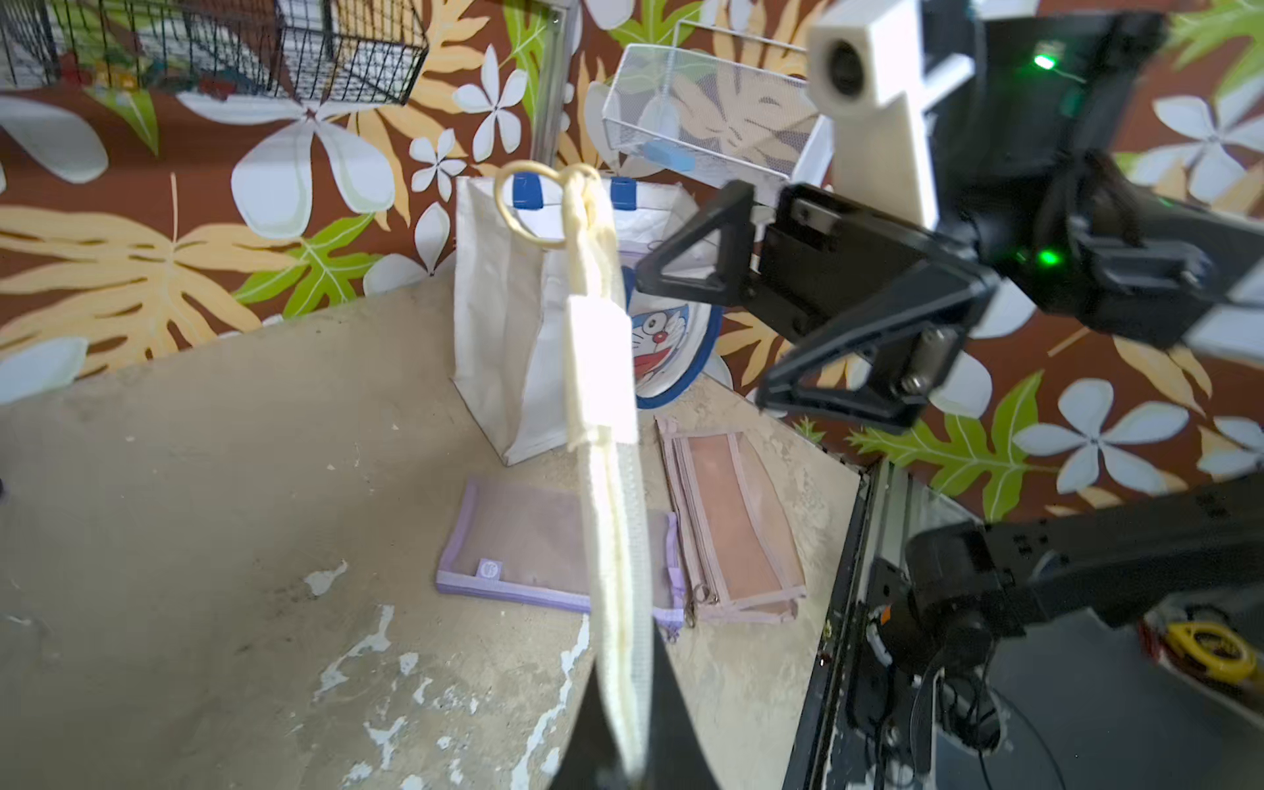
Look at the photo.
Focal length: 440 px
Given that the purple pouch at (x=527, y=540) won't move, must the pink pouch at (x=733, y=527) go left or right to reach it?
left
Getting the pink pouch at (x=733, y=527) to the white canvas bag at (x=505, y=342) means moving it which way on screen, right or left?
left
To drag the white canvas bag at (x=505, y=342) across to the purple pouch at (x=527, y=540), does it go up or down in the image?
down
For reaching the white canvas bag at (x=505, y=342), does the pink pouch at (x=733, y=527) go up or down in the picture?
up
